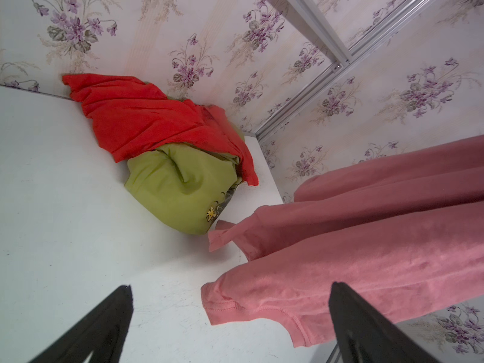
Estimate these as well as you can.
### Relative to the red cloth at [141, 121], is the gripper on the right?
yep

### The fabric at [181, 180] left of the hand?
yep

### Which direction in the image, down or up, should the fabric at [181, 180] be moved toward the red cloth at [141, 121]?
up

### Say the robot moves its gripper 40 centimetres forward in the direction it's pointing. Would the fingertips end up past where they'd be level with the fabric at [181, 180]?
yep

